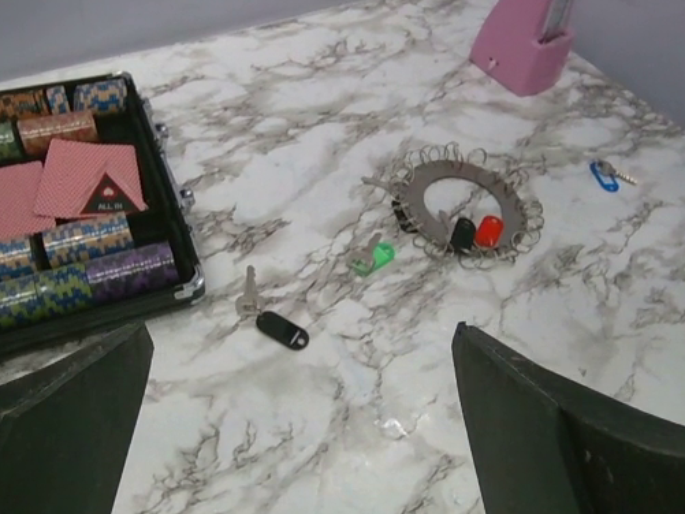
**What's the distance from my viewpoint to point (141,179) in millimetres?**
513

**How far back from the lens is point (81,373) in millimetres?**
104

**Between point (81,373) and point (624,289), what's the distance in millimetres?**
547

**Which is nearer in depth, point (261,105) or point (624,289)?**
point (624,289)

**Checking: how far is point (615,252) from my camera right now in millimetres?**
570

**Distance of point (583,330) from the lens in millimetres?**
501

